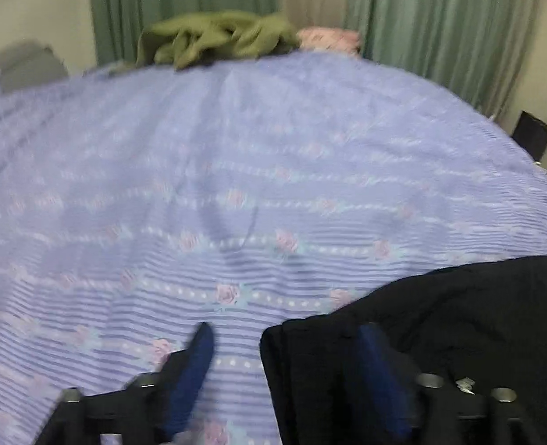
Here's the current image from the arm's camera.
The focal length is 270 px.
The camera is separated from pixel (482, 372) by 5.3 in.
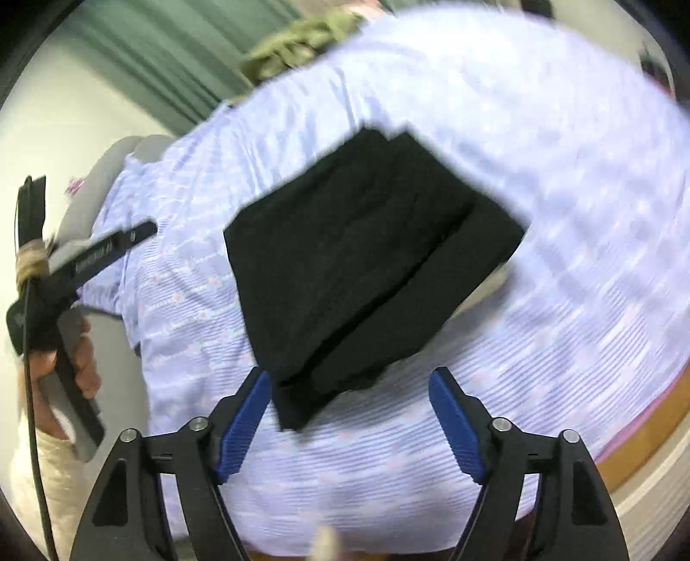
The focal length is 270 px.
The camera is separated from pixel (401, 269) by 9.1 in.
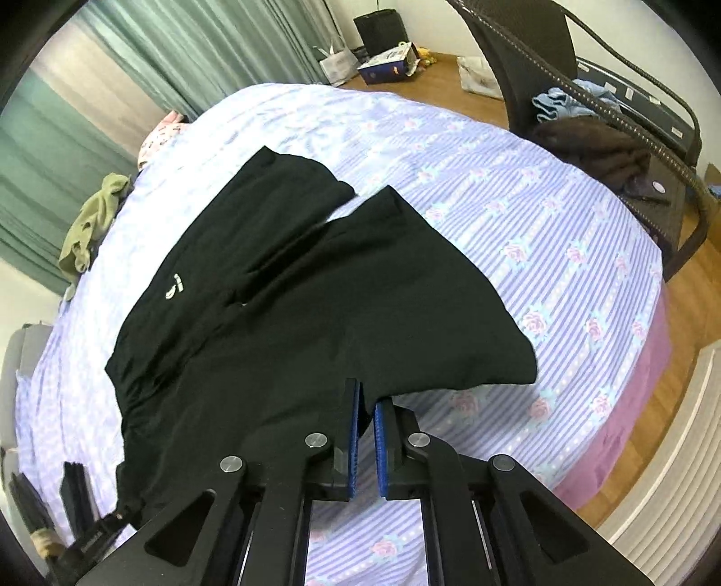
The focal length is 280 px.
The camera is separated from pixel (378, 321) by 9.1 in.
